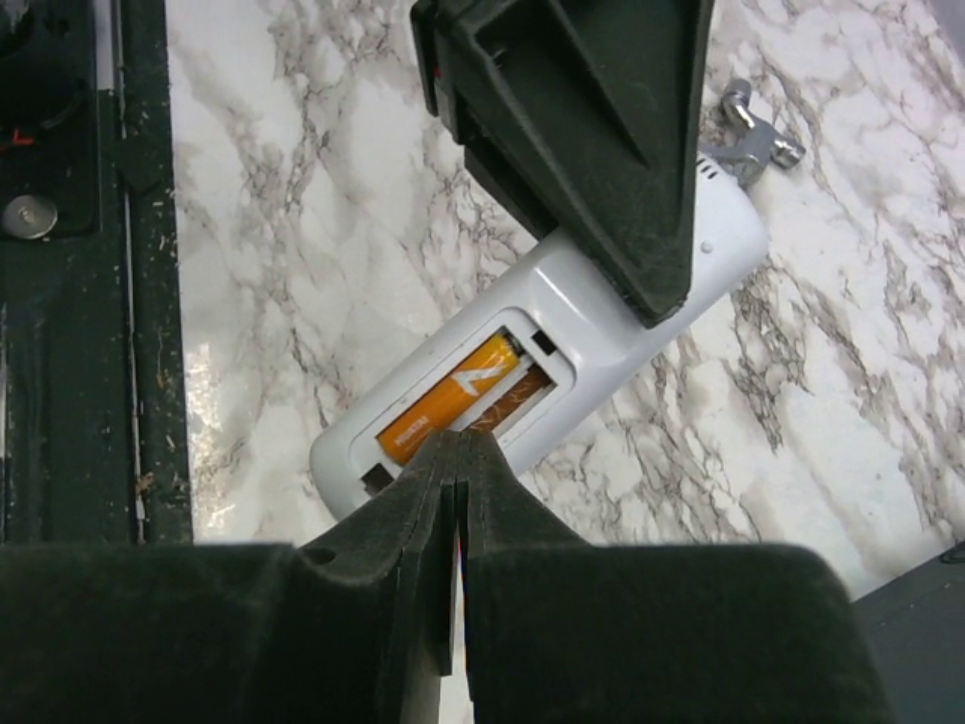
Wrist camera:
Does the hand's line of travel pass the remote located at (x=634, y=325) at a distance of 30 millimetres or less? Return a boolean. -> false
How much does the wrist need to advance for the fingertips to be even with the remote located at (x=634, y=325) (mm)? Reply in plain English. -> Estimated 25 millimetres.
